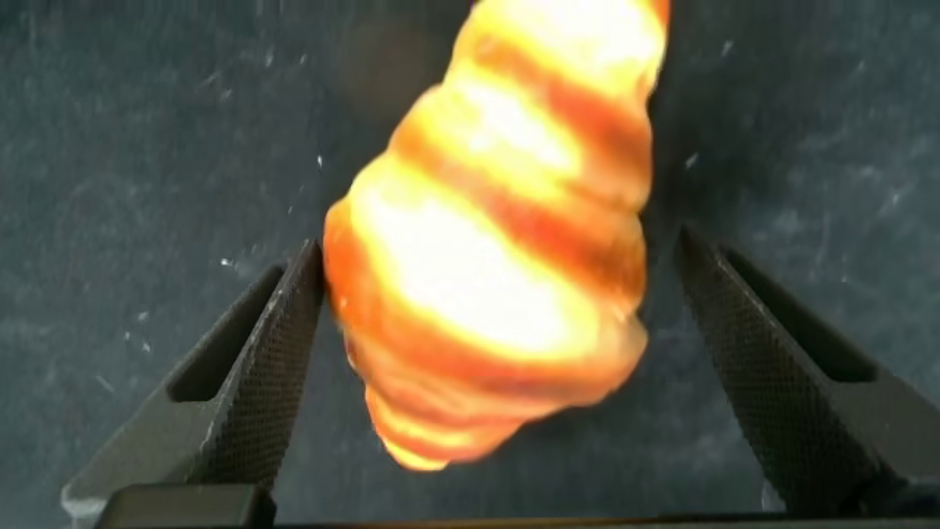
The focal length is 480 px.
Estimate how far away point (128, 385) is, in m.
0.158
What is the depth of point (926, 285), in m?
0.141
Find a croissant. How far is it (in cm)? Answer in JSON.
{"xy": [485, 247], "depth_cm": 8.6}
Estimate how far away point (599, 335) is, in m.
0.090
